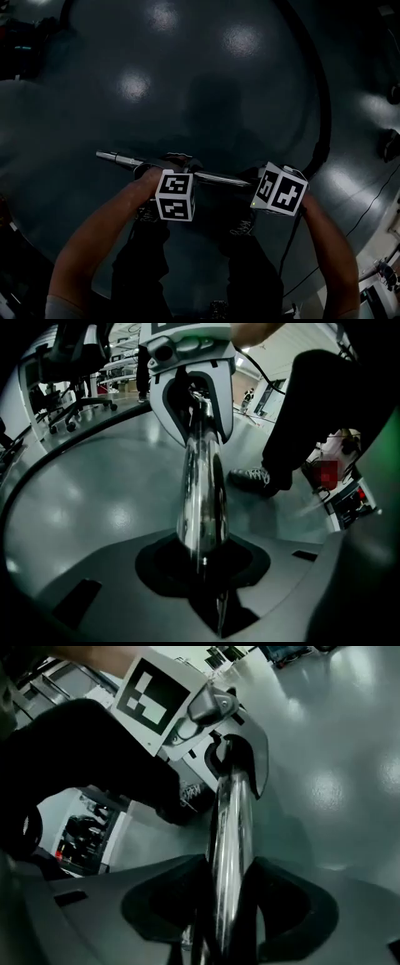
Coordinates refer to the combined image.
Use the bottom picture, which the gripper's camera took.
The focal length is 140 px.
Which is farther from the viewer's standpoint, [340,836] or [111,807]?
[111,807]

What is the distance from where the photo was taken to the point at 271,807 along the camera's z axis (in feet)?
1.02

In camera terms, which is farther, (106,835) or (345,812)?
(106,835)

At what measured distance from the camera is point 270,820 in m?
0.30

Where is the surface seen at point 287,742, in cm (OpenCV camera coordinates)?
(25.9, -18.7, 34.4)

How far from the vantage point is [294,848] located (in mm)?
231

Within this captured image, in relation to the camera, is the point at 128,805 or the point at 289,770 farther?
the point at 128,805

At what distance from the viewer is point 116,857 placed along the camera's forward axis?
1.36 m

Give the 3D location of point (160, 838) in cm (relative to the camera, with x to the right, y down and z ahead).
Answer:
(-20.2, 16.7, 73.1)

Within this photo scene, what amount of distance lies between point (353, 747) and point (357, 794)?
0.12m

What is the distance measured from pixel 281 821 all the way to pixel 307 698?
485 mm

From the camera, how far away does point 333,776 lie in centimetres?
20.8

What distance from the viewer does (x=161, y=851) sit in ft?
2.18

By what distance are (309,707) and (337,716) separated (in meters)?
0.13

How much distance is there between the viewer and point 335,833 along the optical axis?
0.579 feet

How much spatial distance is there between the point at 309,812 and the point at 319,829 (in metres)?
0.04

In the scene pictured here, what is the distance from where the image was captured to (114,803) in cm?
185.1

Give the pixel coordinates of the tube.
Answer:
[226,836]
